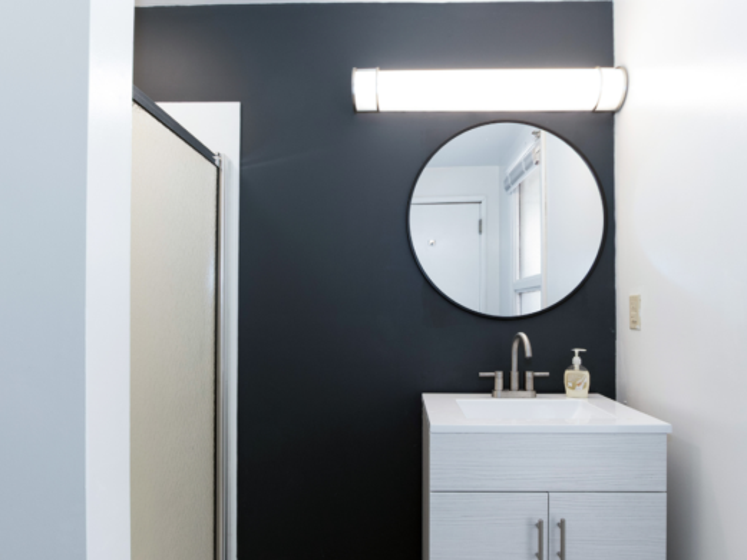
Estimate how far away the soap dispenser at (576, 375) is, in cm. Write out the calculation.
Opposite edges: (576, 348), (576, 398)
Real span ≈ 14.6 cm
Span in the image = 398 − 348 = 50 px
Focal length ≈ 570 px
Distance = focal length × real span / span in the image = 570 × 14.6 / 50 = 166.4 cm
